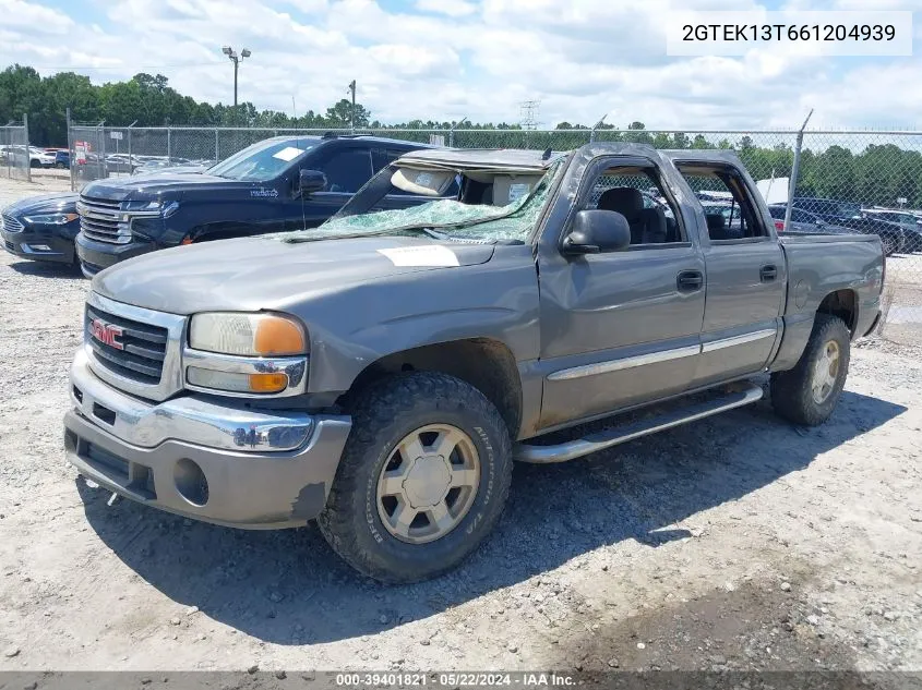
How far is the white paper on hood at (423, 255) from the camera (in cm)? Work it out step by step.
Edge pixels: (381, 254), (455, 254)
Physical span ≈ 31.6 cm
Span in pixels = 455 − 381 = 74 px
Focal length ≈ 810 px
Distance = focal length × physical span / span in pixels = 810 × 31.6 / 74 = 345.9 cm
